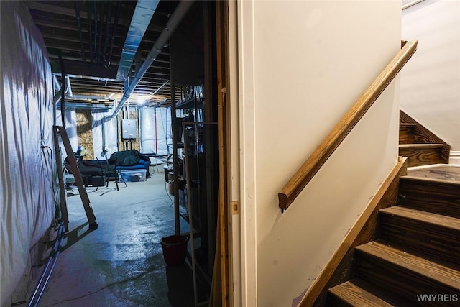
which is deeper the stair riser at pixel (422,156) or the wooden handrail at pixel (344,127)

stair riser

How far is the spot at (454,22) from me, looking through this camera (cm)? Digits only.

273.6

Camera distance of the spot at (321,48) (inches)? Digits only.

67.6

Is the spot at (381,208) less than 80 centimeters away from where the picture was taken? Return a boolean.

False

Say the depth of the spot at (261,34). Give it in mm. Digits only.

1583

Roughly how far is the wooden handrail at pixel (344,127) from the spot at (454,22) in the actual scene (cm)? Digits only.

219.6

